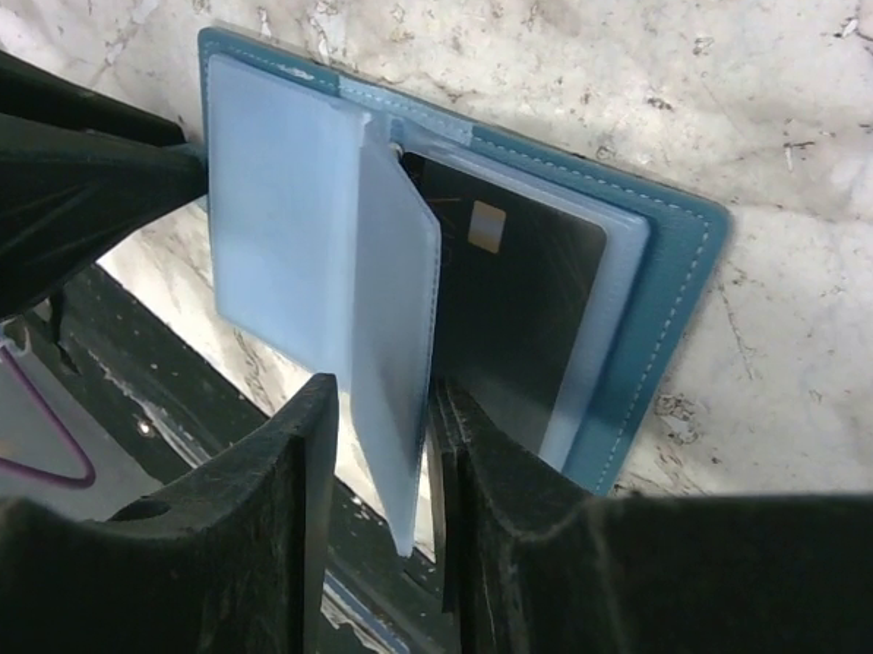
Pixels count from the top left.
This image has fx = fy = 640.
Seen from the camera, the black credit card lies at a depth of 145 millimetres.
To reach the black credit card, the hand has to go right.
